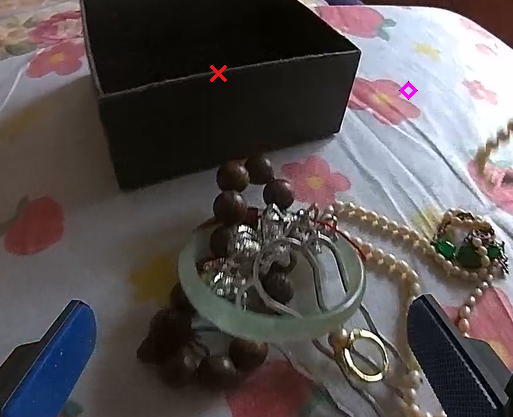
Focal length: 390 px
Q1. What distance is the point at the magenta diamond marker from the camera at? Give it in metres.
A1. 0.260 meters

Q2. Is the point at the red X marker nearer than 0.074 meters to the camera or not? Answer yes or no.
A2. no

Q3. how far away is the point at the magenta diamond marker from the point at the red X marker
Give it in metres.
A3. 0.169 meters

